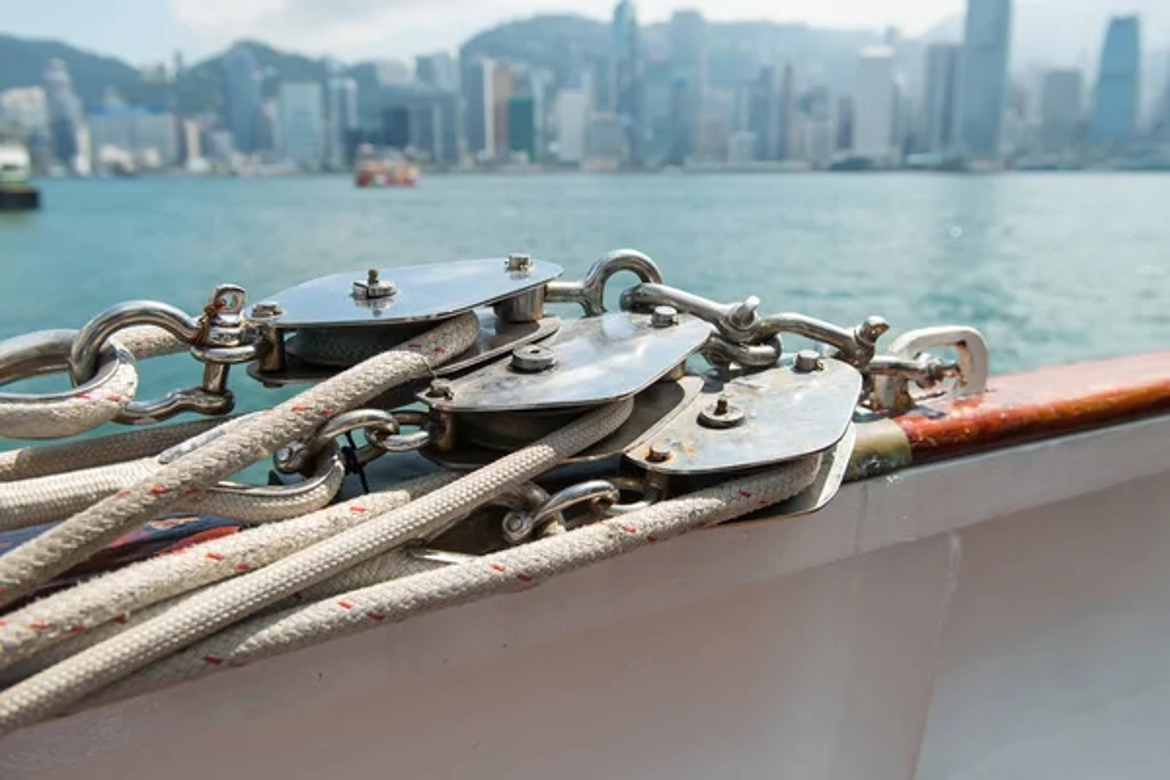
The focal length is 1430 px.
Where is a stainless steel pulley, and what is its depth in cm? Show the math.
Position in the image: (398, 314)
Endpoints: (262, 334), (562, 272)
Size in the image = √((562 − 262)² + (334 − 272)²) = 306 px
Actual size ≈ 19.0 cm
Depth = focal length × actual size / size in the image = 1430 × 19.0 / 306 = 88.8 cm
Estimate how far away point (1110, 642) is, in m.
1.190
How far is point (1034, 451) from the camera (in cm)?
103.4
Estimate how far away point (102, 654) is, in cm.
69.3
